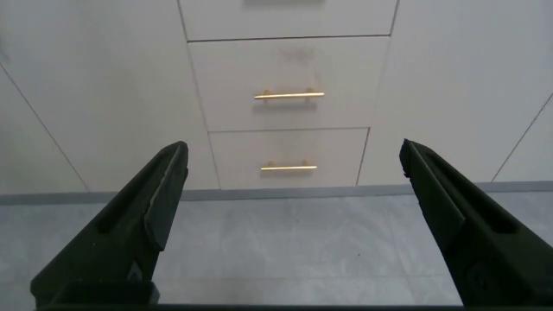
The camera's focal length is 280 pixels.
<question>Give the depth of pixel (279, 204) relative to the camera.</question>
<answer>The range from the camera to pixel (279, 204) is 91.0 cm.</answer>
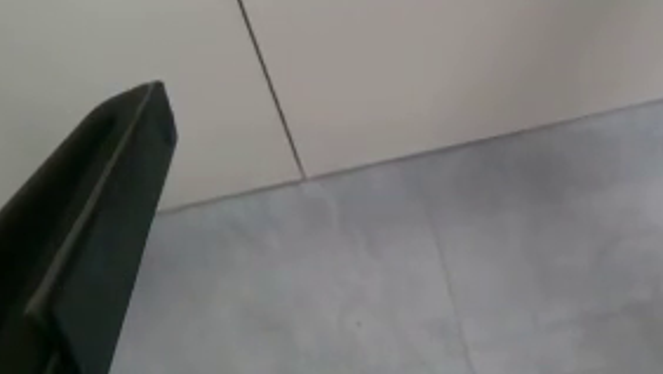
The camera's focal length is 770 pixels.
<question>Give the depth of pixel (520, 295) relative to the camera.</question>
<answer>The range from the camera to pixel (520, 295) is 81.4 cm.</answer>
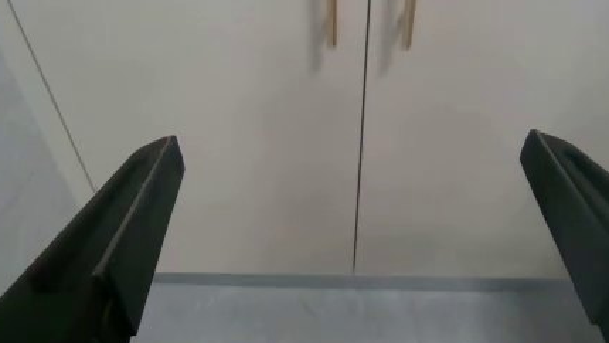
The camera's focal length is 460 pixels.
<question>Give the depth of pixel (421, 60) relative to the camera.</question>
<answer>The range from the camera to pixel (421, 60) is 53.4 cm.</answer>
